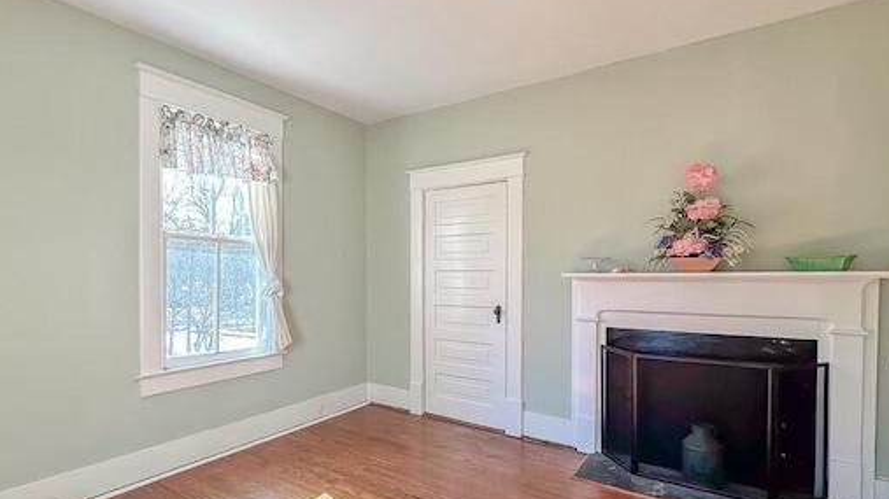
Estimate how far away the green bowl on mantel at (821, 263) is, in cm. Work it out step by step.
Edges: (785, 259), (856, 257)
Actual size ~ 37.7 cm
Apparent size = sqrt((856 - 785)**2 + (259 - 257)**2) = 71 px
Focal length ~ 460 px
Depth = focal length * actual size / apparent size = 460 * 37.7 / 71 = 244.3 cm
